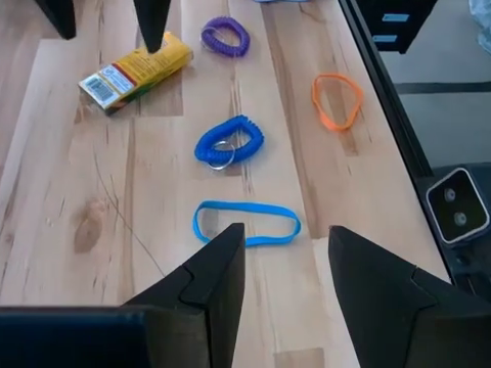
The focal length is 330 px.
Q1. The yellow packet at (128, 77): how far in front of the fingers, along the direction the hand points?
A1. 19.9cm.

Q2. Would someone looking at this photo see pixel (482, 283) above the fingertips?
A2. No.

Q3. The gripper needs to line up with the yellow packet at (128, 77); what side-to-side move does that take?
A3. 12.0cm left.

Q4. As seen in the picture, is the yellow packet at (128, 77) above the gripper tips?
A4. Yes.

